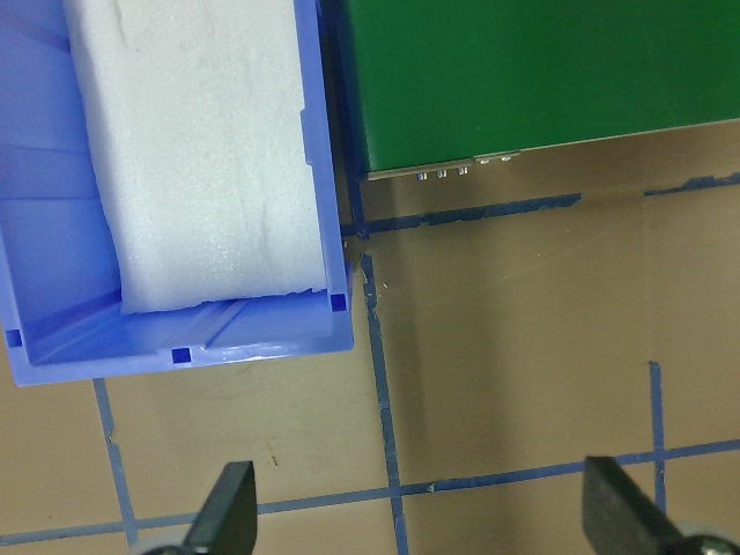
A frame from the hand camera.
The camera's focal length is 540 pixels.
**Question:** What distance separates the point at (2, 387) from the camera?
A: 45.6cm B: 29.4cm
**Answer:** A

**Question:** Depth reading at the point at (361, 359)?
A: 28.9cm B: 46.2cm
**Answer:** B

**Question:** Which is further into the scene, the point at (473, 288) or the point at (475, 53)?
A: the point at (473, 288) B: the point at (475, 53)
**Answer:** A

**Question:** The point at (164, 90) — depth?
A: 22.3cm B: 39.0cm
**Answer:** B

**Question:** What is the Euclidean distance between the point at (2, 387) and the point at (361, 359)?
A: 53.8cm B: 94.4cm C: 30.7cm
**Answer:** C

